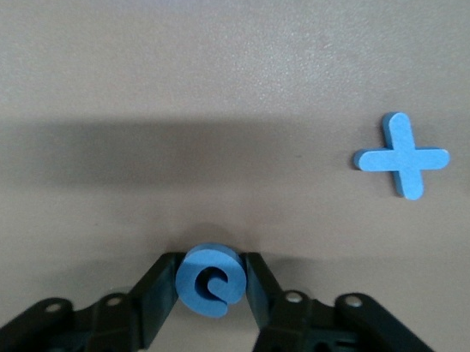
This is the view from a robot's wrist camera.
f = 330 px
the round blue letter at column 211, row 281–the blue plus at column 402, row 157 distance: 97 millimeters
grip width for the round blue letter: 31 millimeters
